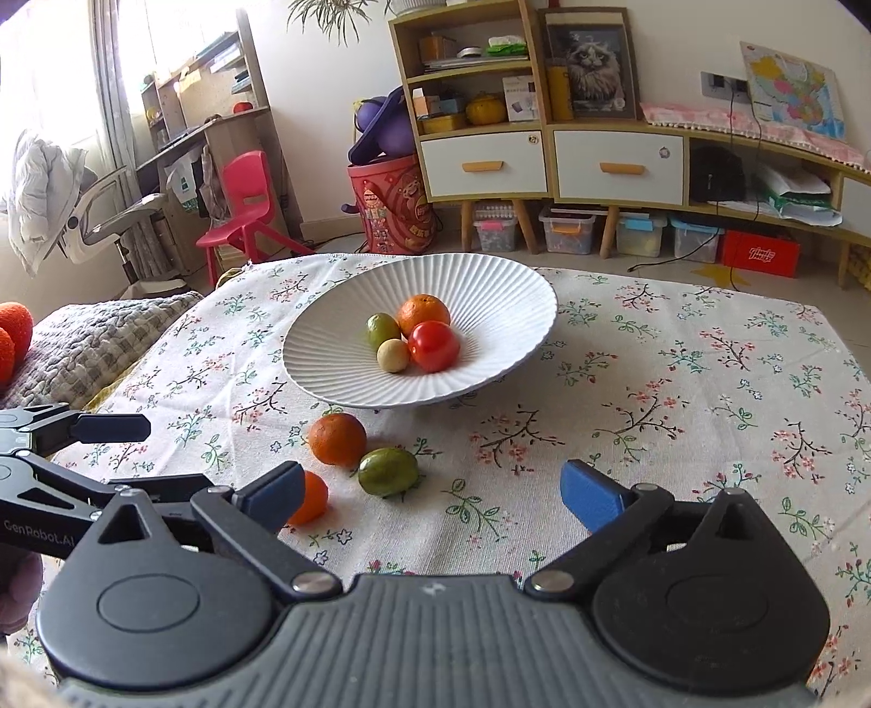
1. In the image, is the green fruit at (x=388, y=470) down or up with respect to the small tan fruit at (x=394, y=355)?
down
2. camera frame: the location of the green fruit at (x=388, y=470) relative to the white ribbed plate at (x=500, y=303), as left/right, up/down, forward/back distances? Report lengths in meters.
left: 0.080 m, down: 0.110 m, back: 0.113 m
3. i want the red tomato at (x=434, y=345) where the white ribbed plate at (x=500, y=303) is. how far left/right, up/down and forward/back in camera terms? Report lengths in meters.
right: 0.055 m, up: 0.038 m, forward: 0.044 m
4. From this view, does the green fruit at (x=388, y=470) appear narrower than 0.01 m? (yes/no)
no
